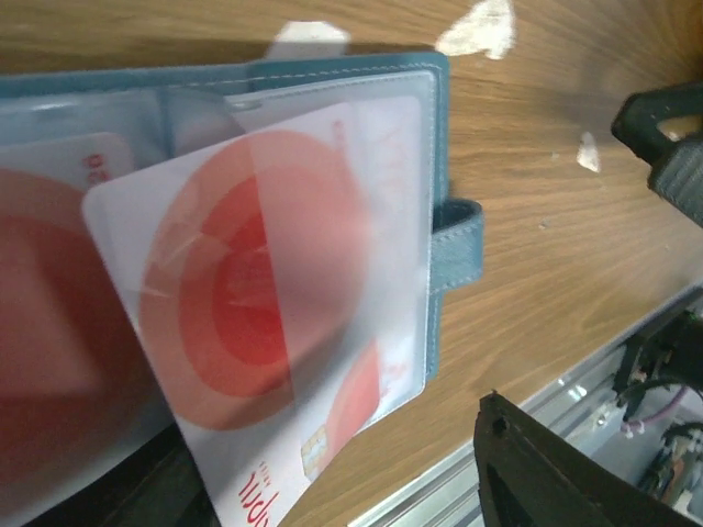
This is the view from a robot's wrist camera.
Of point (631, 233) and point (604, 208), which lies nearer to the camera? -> Point (604, 208).
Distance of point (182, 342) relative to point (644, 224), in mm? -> 300 millimetres.
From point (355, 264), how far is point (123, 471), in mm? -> 56 millimetres.
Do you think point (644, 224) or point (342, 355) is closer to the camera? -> Point (342, 355).
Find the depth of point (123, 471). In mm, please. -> 62 millimetres.
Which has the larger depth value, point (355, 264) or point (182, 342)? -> Point (355, 264).
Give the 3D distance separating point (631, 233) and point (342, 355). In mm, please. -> 239 millimetres.
